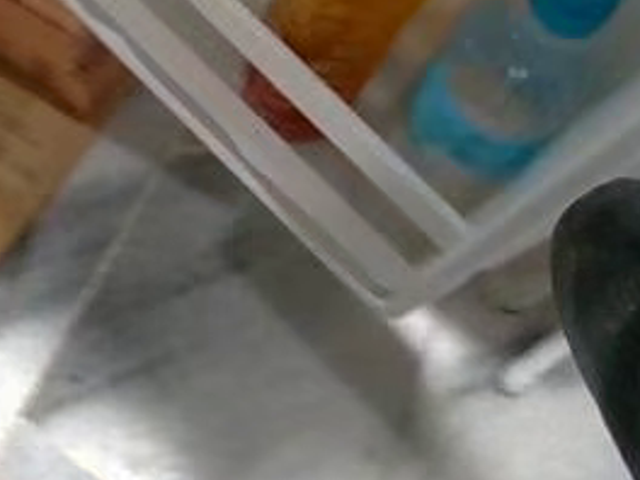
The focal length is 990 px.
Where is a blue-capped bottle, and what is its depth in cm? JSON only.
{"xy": [515, 73], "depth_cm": 41.6}
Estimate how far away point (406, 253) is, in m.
0.521
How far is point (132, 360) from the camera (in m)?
0.766
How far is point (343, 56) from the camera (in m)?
0.475
